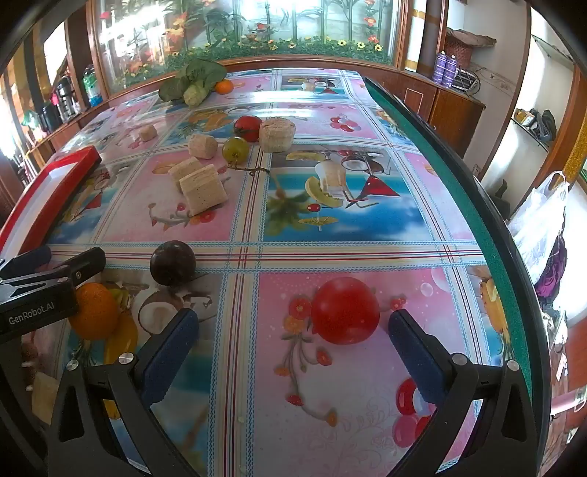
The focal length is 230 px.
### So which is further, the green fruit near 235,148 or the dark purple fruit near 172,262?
It would be the green fruit.

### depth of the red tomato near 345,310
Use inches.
Estimated at 3.6 inches.

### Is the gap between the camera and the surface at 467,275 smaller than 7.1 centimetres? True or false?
false

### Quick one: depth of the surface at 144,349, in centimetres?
It's roughly 6.7 centimetres from the lens.

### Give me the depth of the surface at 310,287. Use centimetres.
Approximately 12.3 centimetres.

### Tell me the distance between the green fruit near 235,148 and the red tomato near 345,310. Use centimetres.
Looks like 15.9 centimetres.

